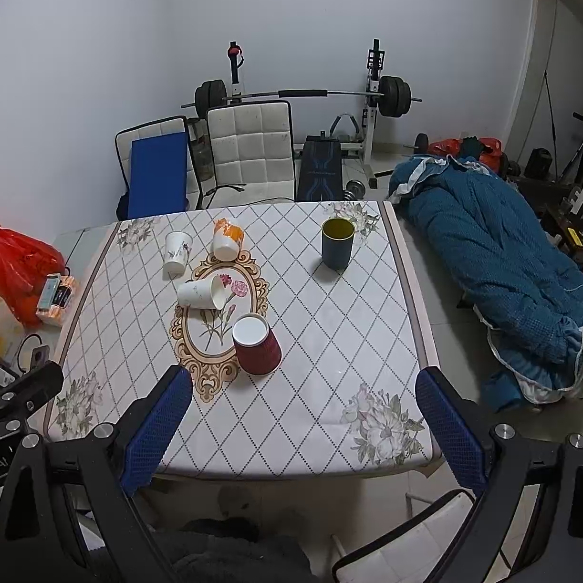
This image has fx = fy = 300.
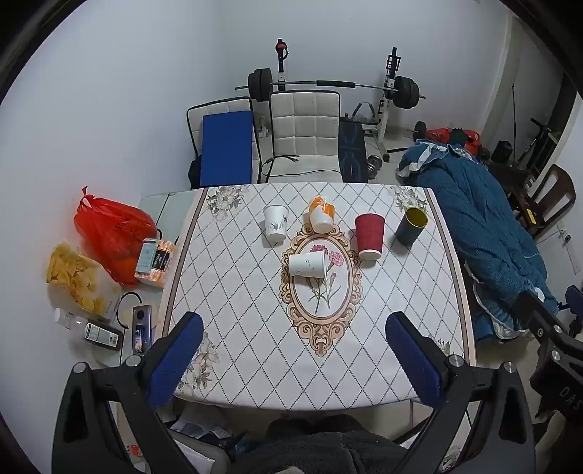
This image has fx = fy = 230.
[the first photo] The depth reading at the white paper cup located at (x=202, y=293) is 586mm.
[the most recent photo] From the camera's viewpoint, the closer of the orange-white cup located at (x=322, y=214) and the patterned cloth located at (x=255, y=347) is the patterned cloth.
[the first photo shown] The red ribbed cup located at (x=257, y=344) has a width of 73mm.
